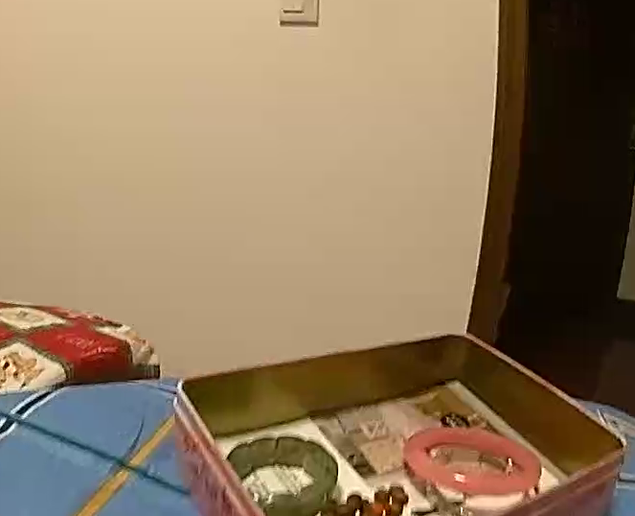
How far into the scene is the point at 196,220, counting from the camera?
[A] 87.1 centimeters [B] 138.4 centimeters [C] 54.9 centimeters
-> [B]
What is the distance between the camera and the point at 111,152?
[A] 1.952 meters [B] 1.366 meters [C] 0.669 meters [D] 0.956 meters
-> [B]
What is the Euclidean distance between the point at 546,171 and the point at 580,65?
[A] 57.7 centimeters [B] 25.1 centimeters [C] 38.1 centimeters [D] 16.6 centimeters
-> [A]
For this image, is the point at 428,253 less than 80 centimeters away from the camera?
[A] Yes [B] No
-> [B]
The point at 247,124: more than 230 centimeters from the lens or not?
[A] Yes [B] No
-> [B]
